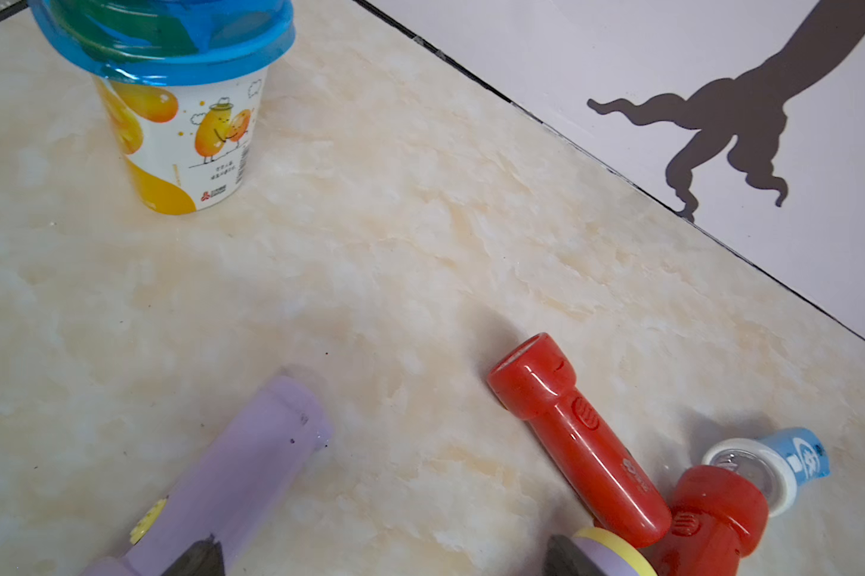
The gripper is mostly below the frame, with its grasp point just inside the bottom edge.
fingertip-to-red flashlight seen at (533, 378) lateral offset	right by 3.5 in
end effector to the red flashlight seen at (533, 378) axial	5.1 in
